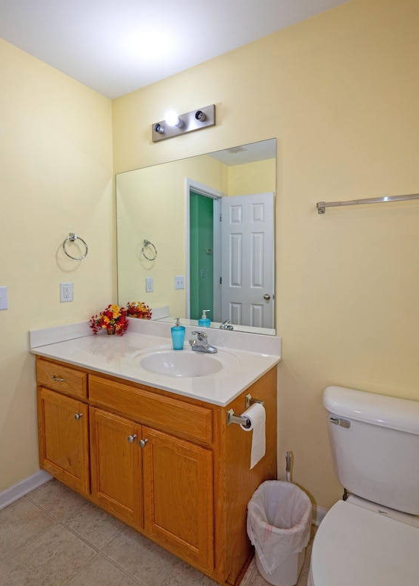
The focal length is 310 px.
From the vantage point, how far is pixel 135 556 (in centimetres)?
134

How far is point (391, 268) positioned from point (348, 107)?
0.72 metres

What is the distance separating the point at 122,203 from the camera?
215 cm

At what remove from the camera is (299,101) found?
57.1 inches

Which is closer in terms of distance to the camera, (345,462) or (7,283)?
(345,462)

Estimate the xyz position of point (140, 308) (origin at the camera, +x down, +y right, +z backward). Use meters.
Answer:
(0.11, -0.46, -2.09)

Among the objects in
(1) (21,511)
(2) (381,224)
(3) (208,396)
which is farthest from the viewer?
(1) (21,511)

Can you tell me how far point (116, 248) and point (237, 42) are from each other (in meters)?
1.37

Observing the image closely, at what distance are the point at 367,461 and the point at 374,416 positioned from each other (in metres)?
0.18

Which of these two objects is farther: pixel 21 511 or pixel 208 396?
pixel 21 511

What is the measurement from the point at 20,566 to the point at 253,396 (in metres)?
1.21

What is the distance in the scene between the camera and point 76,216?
6.37 ft

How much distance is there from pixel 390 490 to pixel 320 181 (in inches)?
50.6

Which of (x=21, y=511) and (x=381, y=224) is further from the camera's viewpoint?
(x=21, y=511)

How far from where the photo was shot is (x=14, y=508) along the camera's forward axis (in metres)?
1.62

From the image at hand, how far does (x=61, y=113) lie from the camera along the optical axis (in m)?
1.85

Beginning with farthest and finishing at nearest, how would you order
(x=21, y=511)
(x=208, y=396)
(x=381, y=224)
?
1. (x=21, y=511)
2. (x=381, y=224)
3. (x=208, y=396)

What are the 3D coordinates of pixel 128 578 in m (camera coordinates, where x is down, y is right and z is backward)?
(1.17, -0.33, -1.24)

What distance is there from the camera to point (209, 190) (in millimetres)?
1754

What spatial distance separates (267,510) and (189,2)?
2291mm

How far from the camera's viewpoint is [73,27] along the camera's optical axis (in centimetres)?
151

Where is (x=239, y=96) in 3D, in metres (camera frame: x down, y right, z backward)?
(-1.01, 0.16, -1.61)

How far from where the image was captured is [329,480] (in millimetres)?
1437
